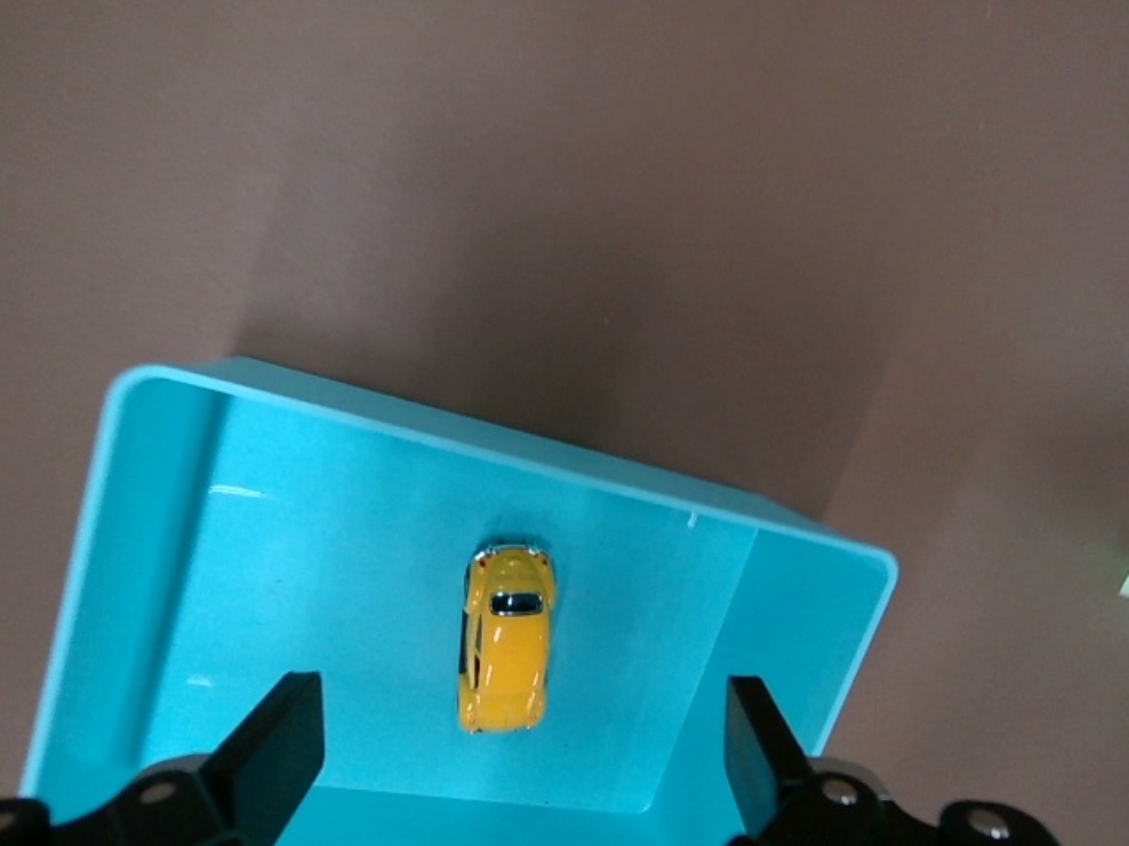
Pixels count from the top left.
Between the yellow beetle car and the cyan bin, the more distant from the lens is the yellow beetle car.
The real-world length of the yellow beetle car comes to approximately 10.2cm.
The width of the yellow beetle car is 4.5cm.
